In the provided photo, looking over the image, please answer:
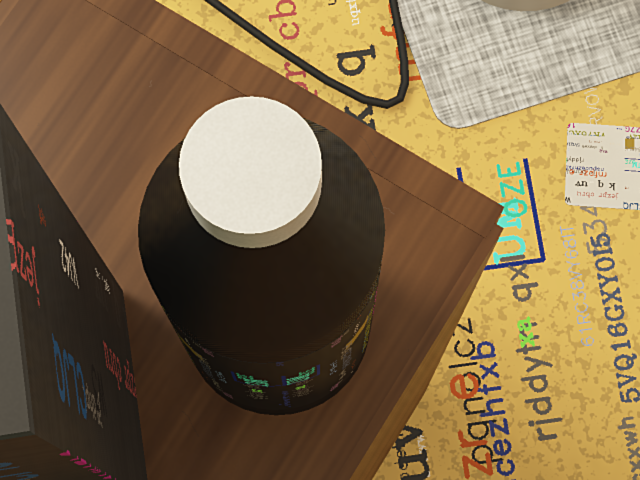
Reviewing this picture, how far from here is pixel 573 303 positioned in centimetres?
92.4

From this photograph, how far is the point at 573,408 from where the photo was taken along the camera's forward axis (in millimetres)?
909

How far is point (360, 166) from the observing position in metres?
0.370

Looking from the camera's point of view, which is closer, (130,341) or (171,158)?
(171,158)

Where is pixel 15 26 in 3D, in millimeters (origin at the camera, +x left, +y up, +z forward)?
(106, 74, 521)

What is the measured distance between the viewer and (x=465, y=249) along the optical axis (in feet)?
1.647

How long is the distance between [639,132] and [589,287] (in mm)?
106

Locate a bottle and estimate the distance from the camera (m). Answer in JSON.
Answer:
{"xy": [265, 254], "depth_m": 0.334}

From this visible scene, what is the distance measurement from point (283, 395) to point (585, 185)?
53.5cm

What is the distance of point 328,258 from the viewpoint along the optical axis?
0.347 metres

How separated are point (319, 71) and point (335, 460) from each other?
0.499 meters

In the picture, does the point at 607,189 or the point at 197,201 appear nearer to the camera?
the point at 197,201

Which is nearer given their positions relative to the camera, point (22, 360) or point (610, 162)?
point (22, 360)

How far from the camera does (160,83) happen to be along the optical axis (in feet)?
1.693

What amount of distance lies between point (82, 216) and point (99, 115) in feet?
0.118

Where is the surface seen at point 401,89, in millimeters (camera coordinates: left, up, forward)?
(-52, 95, 949)

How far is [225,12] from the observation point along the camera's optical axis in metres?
0.962

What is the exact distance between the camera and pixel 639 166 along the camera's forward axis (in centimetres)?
94.4
